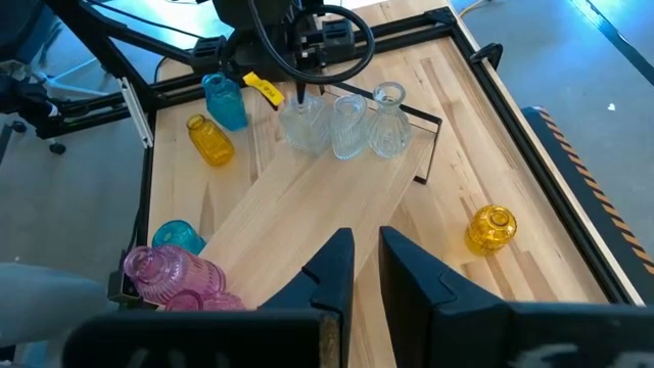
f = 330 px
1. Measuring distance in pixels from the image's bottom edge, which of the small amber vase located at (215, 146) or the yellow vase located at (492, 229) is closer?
the yellow vase
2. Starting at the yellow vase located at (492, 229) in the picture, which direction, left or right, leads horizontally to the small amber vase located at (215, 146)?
left
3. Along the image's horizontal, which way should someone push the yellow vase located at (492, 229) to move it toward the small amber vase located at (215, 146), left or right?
left
